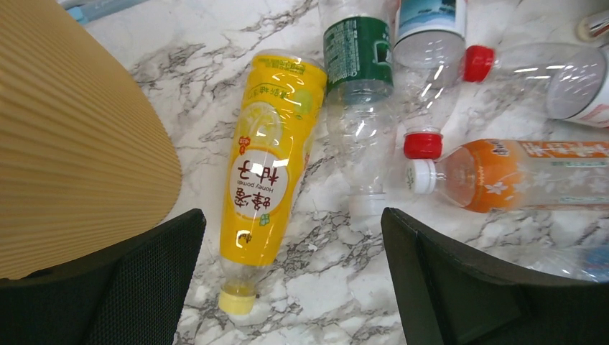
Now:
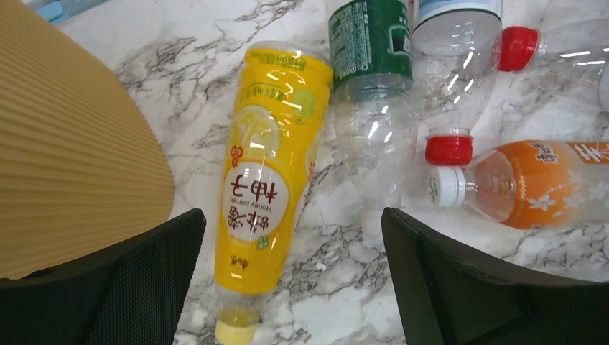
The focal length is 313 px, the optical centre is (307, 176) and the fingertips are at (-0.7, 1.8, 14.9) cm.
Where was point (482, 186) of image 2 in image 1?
[450, 176]
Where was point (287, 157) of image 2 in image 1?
[288, 146]
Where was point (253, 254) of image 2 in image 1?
[256, 229]
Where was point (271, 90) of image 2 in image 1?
[276, 89]
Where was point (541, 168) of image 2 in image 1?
[496, 160]
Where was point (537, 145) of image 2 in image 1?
[493, 142]
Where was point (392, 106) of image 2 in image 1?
[376, 109]
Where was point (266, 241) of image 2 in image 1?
[267, 219]
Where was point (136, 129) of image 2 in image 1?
[151, 121]
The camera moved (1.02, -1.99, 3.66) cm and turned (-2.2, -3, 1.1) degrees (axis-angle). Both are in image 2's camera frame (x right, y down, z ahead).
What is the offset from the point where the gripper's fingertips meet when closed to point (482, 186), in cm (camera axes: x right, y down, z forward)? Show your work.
Same point in image 1: (450, 176)
Lens distortion: small
With the camera's turn undone = (450, 176) rotated by (2.2, 3, -1.1) degrees = (470, 161)
Parallax in y = 161 - 186 = -25 px
Pixels from centre = 161 - 176 = -15 px
Depth = (focal length * move down - pixels from centre * move ahead) / parallax = (313 * (-1.99) - (-15) * 3.66) / (-25) = (-622.87 - (-54.9)) / (-25) = -567.97 / (-25) = 22.7 cm
Right of the camera ≈ 12.9 cm
Down from the camera ≈ 0.7 cm
From the fingertips = (right, down, depth) - fingertips = (12.9, 0.7, 22.7) - (-0.7, 1.8, 14.9) = (13.6, -1.1, 7.8) cm
Would the fingertips close on that exact spot? no
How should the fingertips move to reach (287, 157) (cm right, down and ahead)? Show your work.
Same point in image 1: (288, 146)
Lens distortion: small
With the camera's turn undone = (288, 146) rotated by (2.2, 3, -1.1) degrees = (304, 134)
Parallax in y = 134 - 157 = -23 px
Pixels from centre = 134 - 176 = -42 px
Depth = (focal length * move down - pixels from centre * move ahead) / parallax = (313 * (-1.99) - (-42) * 3.66) / (-23) = (-622.87 - (-153.72)) / (-23) = -469.15 / (-23) = 20.4 cm
Right of the camera = (x - centre x) * depth / focal length = (287 - 307) * 20.4 / 313 = -1.3 cm
Down from the camera = (y - centre y) * depth / focal length = (157 - 176) * 20.4 / 313 = -1.2 cm
From the fingertips = (right, down, depth) - fingertips = (-1.3, -1.2, 20.4) - (-0.7, 1.8, 14.9) = (-0.6, -3.0, 5.5) cm
Would the fingertips close on that exact spot? no
